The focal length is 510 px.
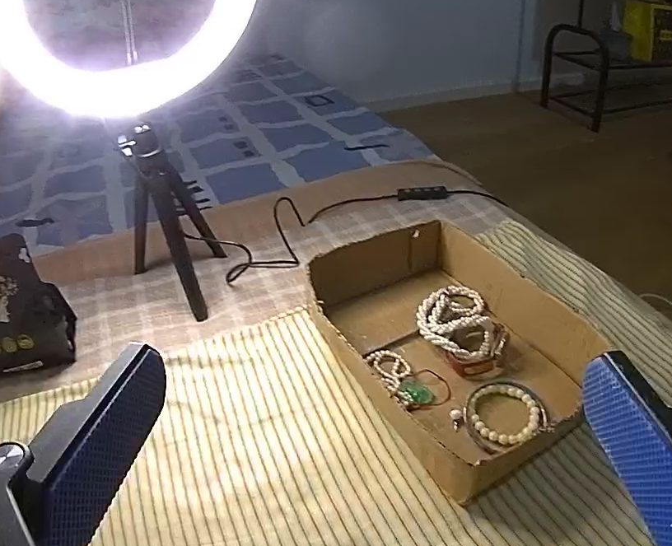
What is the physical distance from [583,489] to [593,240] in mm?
1000

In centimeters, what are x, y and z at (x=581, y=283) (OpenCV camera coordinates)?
(26.7, 1.7, 51.1)

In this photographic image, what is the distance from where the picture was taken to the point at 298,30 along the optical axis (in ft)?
5.500

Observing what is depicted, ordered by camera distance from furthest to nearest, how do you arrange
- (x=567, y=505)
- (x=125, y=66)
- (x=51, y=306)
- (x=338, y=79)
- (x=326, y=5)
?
1. (x=338, y=79)
2. (x=326, y=5)
3. (x=51, y=306)
4. (x=125, y=66)
5. (x=567, y=505)

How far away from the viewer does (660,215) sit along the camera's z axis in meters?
1.241

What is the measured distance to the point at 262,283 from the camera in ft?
1.850

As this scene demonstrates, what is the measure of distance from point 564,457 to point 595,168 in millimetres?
1407

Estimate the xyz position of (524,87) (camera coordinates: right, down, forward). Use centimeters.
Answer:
(89.5, -86.9, 218.5)

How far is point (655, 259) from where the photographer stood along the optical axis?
1.086 meters

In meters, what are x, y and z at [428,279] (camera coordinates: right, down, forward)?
(0.099, 0.008, 0.538)

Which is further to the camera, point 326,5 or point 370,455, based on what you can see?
point 326,5

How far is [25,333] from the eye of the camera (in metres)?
0.423

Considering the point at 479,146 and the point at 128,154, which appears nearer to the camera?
the point at 128,154

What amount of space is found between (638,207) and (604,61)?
2.212 ft

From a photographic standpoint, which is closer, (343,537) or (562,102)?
(343,537)

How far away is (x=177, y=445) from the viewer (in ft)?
1.274

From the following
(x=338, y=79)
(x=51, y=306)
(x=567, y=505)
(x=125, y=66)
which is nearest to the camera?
(x=567, y=505)

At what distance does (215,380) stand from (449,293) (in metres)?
0.245

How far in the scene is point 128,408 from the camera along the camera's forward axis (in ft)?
0.314

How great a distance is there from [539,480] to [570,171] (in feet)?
4.500

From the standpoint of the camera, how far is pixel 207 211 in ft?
2.284

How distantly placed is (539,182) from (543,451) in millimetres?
1245

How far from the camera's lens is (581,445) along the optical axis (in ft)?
1.177
